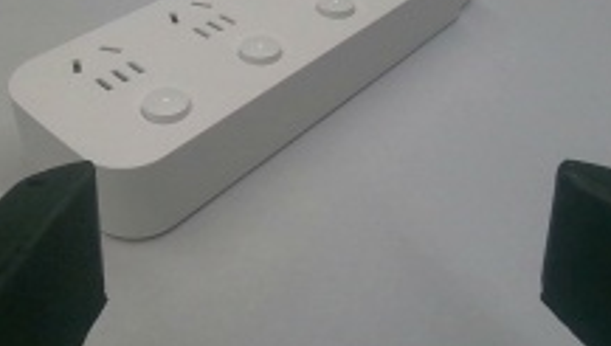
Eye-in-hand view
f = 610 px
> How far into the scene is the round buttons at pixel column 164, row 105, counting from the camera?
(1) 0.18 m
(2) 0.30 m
1
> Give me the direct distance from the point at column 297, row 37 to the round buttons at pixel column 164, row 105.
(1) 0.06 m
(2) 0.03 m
1
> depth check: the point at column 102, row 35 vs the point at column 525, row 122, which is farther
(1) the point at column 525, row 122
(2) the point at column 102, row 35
1
